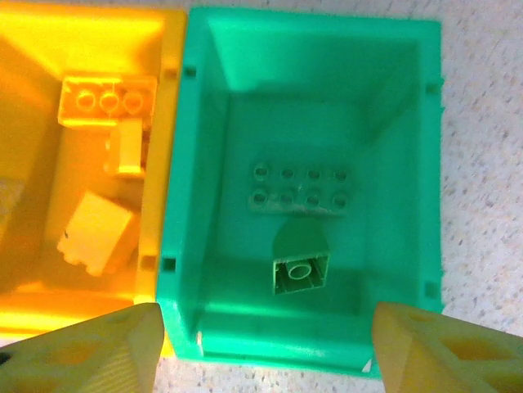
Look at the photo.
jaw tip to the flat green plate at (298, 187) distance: 0.12 meters
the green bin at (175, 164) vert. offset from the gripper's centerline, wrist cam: Up by 0.02 meters
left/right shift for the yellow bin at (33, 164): Left by 0.15 meters
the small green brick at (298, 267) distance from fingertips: 0.11 meters
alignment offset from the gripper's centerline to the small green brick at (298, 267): Right by 0.02 meters, then down by 0.05 meters
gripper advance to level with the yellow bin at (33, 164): 0.13 meters
